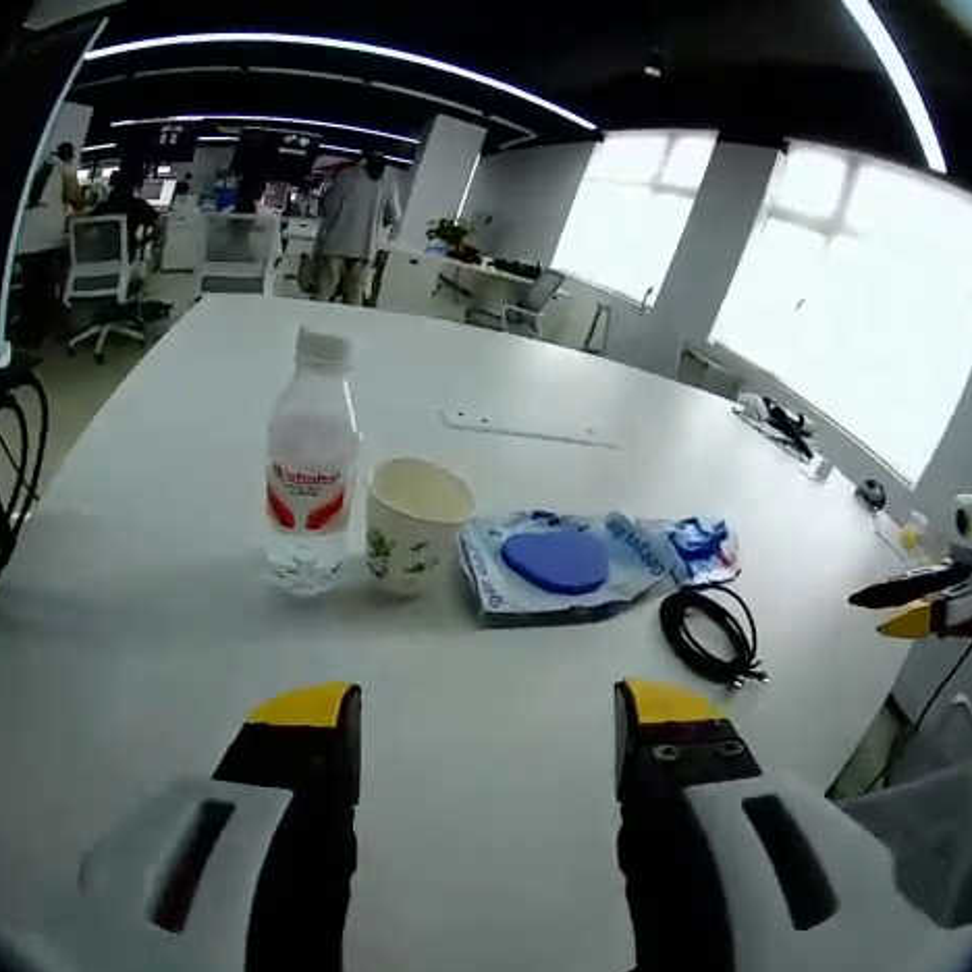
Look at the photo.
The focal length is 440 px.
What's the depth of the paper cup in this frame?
0.274 meters
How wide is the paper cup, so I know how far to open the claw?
0.061 meters
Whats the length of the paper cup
0.093 meters
